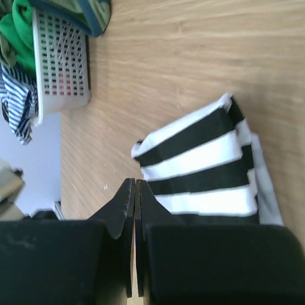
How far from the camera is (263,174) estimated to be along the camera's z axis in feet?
0.636

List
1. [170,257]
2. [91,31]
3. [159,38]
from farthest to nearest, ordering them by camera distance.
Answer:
1. [91,31]
2. [159,38]
3. [170,257]

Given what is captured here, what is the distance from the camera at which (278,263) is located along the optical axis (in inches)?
1.27

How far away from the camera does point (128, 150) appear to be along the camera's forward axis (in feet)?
1.255

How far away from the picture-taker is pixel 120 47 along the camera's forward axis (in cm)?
36.7

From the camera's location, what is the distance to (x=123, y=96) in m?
0.378

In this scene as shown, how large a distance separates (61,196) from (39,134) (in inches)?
8.37

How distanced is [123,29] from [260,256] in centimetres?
37.9

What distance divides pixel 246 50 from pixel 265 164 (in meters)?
0.091

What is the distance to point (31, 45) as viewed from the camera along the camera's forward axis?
1.312 feet

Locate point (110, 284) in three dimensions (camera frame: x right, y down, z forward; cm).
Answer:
(-1.0, 3.2, 5.9)

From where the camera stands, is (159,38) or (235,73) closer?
(235,73)

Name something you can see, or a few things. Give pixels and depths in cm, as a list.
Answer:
- white slotted basket (60, 63): 42.9 cm

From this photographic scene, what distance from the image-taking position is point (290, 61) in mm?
173

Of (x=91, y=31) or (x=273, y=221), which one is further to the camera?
(x=91, y=31)

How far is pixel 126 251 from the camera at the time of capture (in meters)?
0.062

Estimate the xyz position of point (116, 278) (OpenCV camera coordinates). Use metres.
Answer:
(-0.009, 0.031, 0.060)

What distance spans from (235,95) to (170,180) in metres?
0.105
